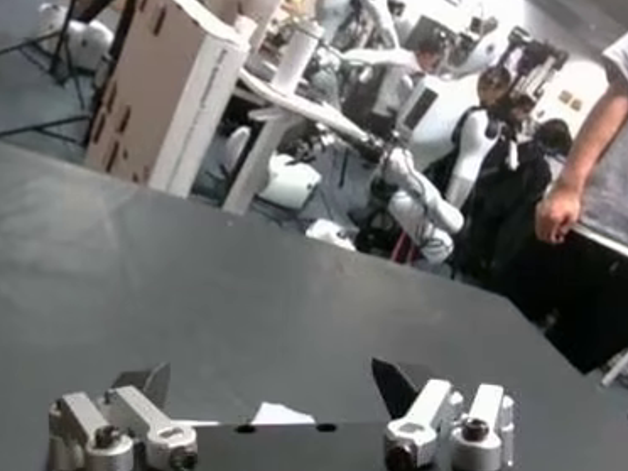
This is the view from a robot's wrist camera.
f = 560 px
**Tell me the distance between pixel column 335, row 10 and pixel column 9, row 63. Give it in metres.**
Best guess: 1.84 m.

**Distance of pixel column 162, row 181 from the lens in metres?**
Its depth is about 1.34 m.

**Work out how far pixel column 335, row 10 is from the camera's viewpoint. Give it in metres.**
Depth: 2.90 m.

**quick q: pixel column 9, row 63 under 2 m from the cam? Yes or no?**
no

**Depth estimate for pixel column 218, row 409, please. Give it in metres.**
I'd say 0.36 m.

